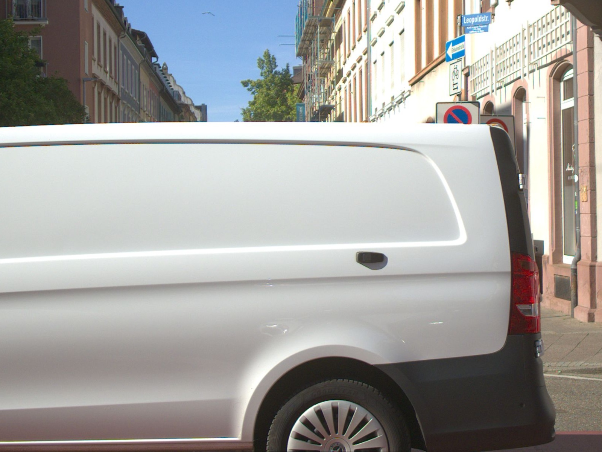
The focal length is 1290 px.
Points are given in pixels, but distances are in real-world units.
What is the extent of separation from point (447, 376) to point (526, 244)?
70 cm

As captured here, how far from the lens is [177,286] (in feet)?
19.7

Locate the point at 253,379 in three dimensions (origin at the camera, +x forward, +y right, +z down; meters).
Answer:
(5.99, -0.22, 0.71)

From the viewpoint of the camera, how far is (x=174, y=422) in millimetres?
6005

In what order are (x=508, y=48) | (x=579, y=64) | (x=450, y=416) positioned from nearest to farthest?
(x=450, y=416)
(x=579, y=64)
(x=508, y=48)

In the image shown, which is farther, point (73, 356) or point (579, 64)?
point (579, 64)

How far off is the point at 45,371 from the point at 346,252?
152 cm

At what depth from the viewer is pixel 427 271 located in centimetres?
587

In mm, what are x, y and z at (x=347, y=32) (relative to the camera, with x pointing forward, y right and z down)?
(63338, 2293, -9408)

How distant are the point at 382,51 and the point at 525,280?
133 feet

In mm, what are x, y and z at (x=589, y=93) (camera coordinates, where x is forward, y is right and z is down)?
(16848, 3765, -1713)

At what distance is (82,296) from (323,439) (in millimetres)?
1302

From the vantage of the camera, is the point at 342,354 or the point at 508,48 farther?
the point at 508,48

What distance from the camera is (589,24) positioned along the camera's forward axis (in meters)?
16.9

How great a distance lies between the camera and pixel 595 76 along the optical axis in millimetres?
16705

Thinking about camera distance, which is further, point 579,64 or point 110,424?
point 579,64

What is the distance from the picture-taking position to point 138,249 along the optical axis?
6069 mm

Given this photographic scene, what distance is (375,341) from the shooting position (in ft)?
19.4

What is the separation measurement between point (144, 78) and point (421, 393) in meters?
75.0

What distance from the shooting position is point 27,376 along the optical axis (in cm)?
606

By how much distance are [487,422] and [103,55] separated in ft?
175

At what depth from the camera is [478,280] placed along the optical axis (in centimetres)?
588

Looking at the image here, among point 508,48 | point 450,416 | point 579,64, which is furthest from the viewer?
point 508,48
